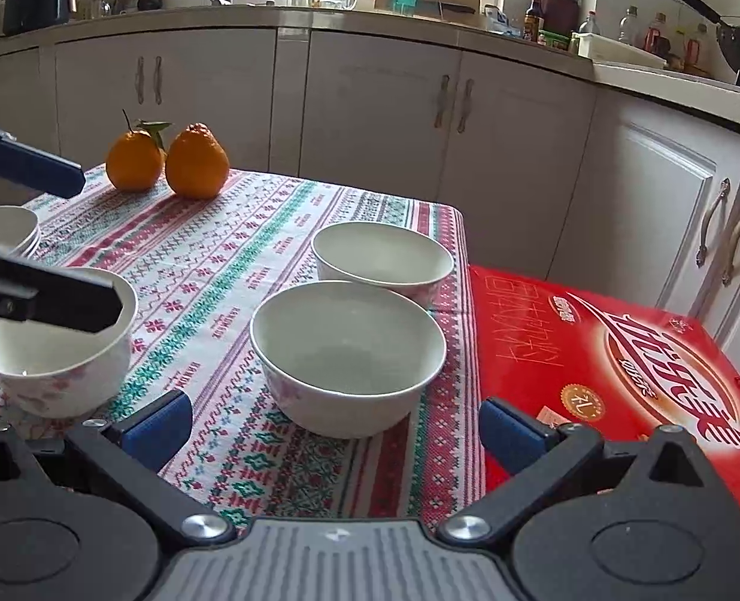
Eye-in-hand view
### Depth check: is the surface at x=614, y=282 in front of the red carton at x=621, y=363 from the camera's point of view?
no

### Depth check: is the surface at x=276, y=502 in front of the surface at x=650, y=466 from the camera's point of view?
no

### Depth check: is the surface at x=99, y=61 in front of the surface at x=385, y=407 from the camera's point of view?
no

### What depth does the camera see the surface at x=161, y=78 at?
1.033 m

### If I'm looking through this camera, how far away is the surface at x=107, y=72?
1.017 m

